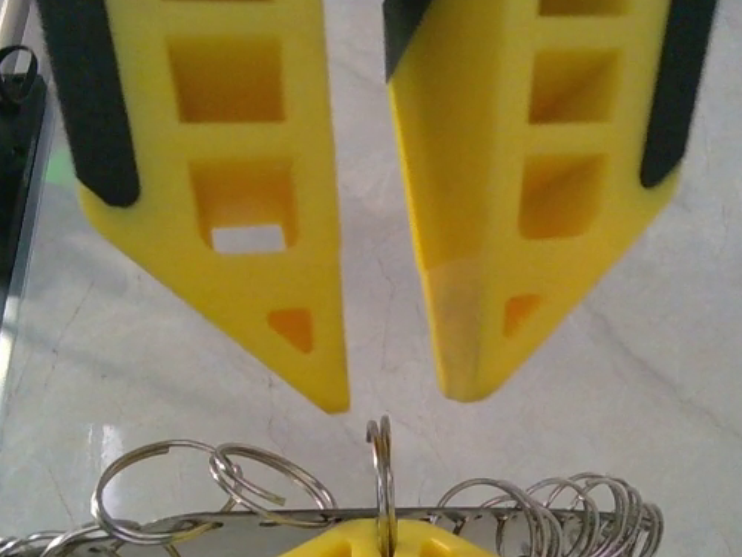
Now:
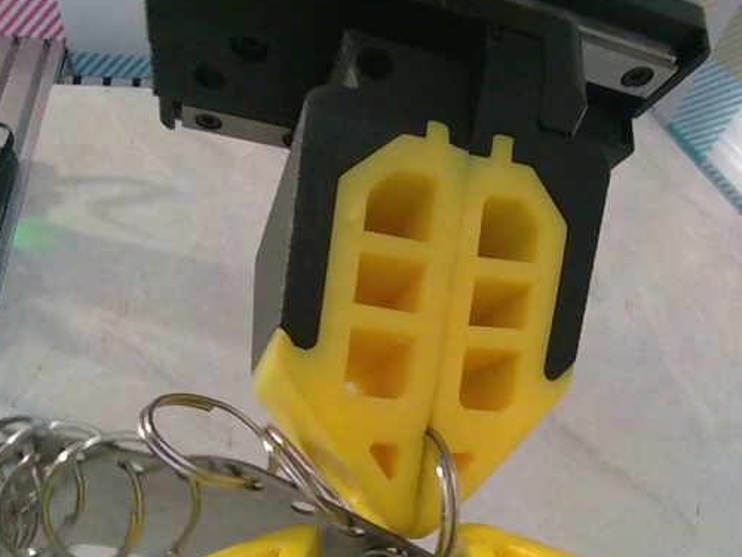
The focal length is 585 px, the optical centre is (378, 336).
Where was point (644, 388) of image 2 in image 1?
[740, 313]
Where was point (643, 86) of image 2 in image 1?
moved
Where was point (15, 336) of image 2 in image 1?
[53, 277]
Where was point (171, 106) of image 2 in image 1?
moved
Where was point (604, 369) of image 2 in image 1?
[692, 291]
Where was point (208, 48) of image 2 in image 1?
moved
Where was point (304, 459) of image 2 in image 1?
moved
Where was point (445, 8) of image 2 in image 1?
moved
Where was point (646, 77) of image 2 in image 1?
moved
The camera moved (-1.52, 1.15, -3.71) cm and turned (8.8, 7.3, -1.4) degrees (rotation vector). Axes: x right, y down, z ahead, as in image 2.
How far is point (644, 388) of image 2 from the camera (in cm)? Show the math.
In image 1: (740, 313)
Lens distortion: small
Without the rotation = (740, 313) rotated by (-8.8, -7.3, 1.4) degrees = (645, 409)
Disparity in y = 409 − 388 = 21 px
Pixels from centre = 409 − 336 = 73 px
Depth = (focal length × move down − pixels from centre × move ahead) ÷ disparity = (585 × 1.15 − 73 × (-3.71)) ÷ 21 = (672.75 − (-270.83)) ÷ 21 = 943.58 ÷ 21 = 44.9 cm
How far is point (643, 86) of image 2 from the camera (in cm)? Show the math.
In image 1: it moved, so can't triangulate
Depth ≈ 11.6 cm
